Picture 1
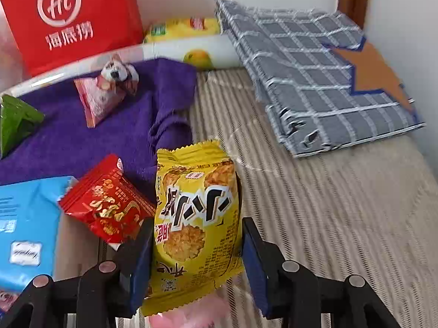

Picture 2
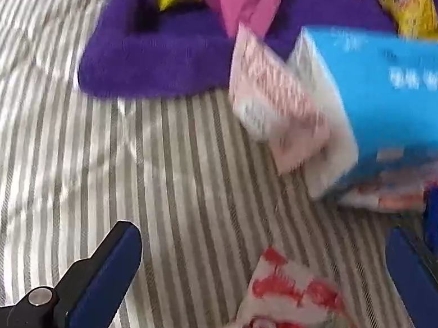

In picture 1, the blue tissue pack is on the left.
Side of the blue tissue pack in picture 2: right.
